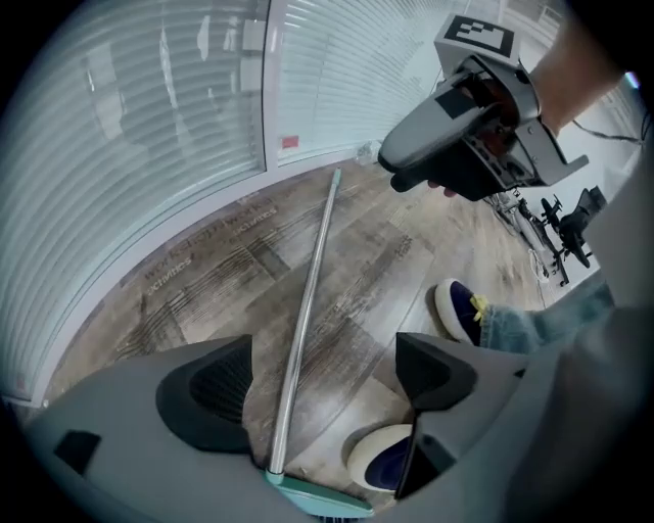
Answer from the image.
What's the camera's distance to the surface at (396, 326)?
0.244 metres
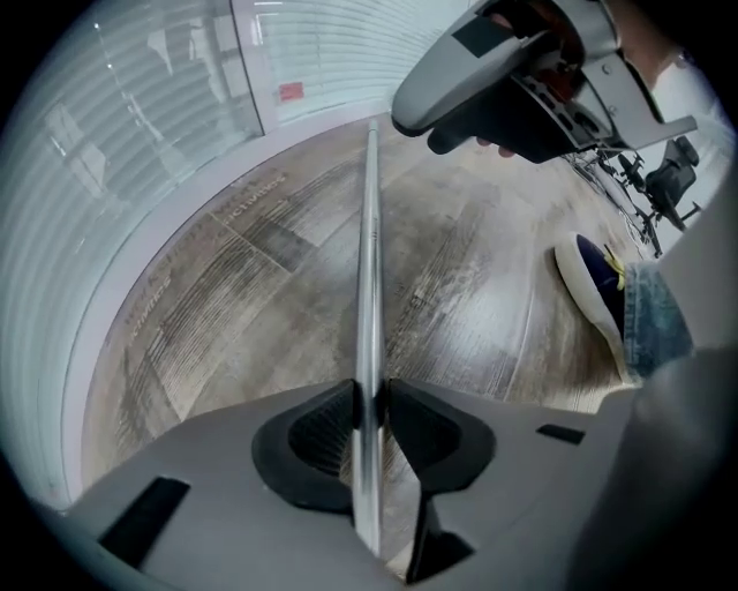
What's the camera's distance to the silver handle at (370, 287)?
0.135 metres
